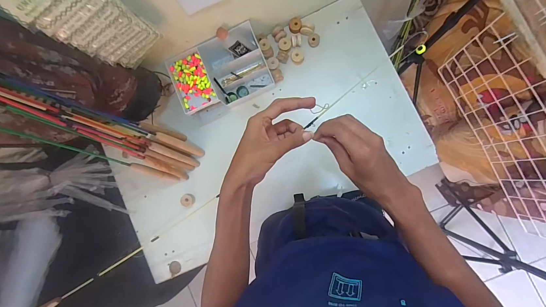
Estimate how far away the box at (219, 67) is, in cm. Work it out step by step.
Edge pixels: (174, 89), (262, 53)
Physical span ≈ 24.7 cm
Span in the image = √((262 − 174)² + (89 − 53)²) = 95 px
Focal length ≈ 260 px
Depth = focal length × physical span / span in the image = 260 × 24.7 / 95 = 67.6 cm
